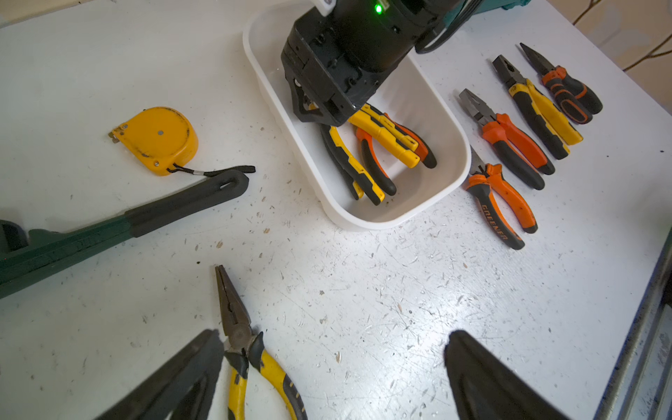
[request] After a vertical flip of this frame, where would the tape measure appear: left or right?
[reply] left
[request] Sideways bump of the tape measure with the gripper: trailing edge is left or right, camera view?
[reply] right
